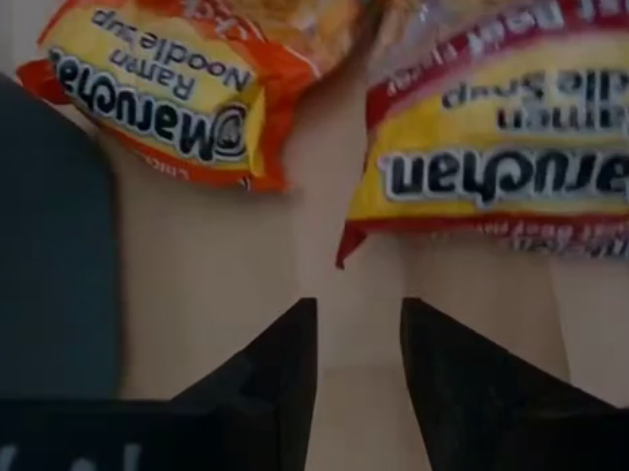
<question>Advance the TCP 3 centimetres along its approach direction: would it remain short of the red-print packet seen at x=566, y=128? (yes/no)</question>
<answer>no</answer>
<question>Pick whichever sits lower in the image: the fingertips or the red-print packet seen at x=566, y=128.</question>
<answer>the fingertips</answer>
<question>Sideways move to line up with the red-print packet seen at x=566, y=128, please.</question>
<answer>right: 5.2 centimetres</answer>
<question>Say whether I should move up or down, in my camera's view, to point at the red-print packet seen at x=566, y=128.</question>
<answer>up</answer>
